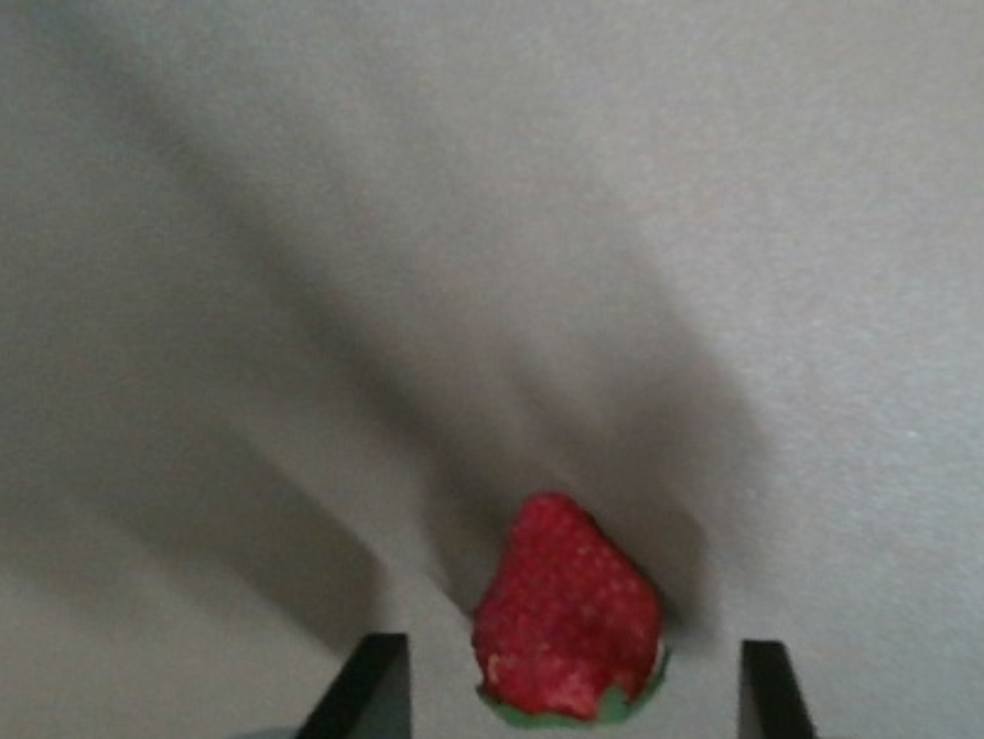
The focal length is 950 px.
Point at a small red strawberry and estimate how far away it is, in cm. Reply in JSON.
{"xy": [568, 622], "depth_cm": 14.7}
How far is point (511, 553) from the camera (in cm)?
15.4
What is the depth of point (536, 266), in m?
0.149
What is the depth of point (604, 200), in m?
0.147
